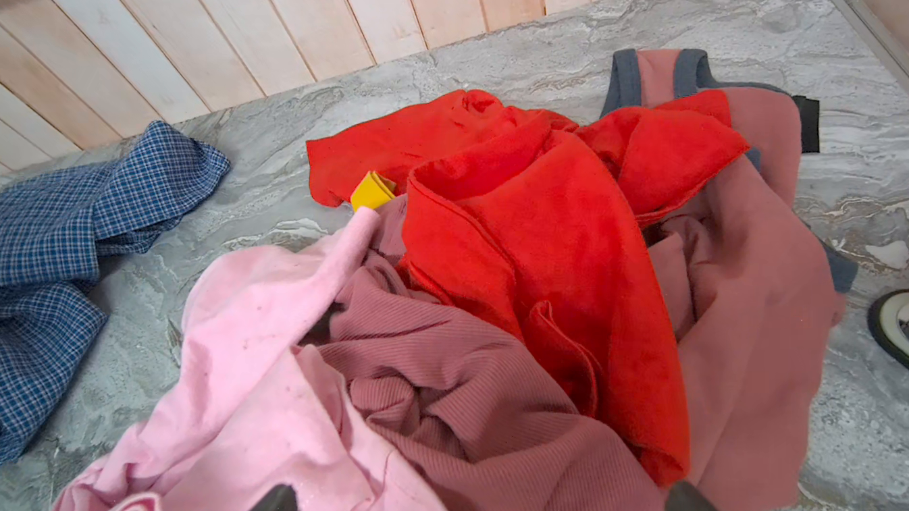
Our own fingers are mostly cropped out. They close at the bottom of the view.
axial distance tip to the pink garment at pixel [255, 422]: 0.08m
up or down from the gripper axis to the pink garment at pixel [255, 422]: Down
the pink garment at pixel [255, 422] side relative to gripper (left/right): Left
